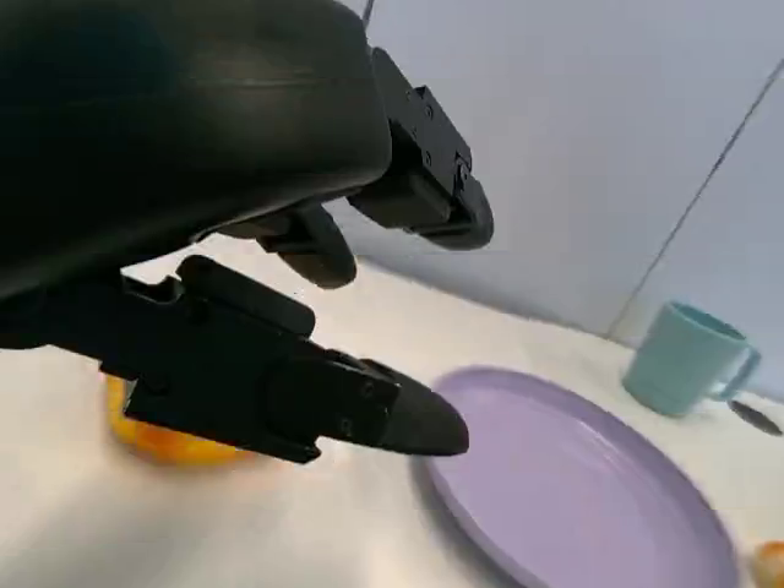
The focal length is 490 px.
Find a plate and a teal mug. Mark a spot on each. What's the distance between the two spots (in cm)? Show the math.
Plate: at (576, 491), depth ≈ 29.9 cm
Teal mug: at (686, 358), depth ≈ 42.0 cm
Gap across the image ≈ 15.7 cm
Depth gap = 42.0 - 29.9 = 12.1 cm
Distance = sqrt(gap across the image^2 + depth gap^2) = sqrt(15.7^2 + 12.1^2) = 19.8 cm
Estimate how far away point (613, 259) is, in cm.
53.0
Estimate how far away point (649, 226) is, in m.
0.51
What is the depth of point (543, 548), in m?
0.25
